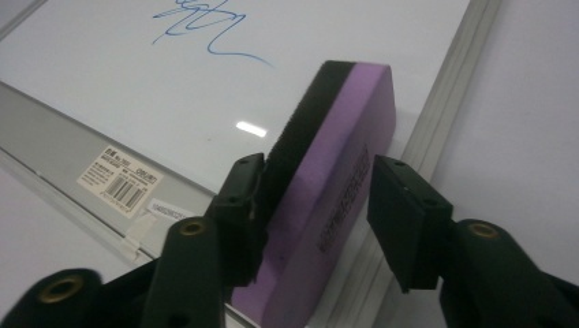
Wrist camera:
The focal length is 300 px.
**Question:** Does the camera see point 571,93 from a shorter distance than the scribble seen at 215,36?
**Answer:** yes

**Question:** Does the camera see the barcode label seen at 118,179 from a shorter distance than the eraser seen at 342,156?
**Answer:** no

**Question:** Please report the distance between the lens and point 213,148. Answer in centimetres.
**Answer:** 18.9

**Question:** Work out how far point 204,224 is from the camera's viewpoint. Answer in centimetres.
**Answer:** 6.9

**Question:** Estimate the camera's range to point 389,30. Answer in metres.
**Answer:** 0.201

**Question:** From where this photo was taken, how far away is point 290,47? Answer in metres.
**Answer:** 0.215

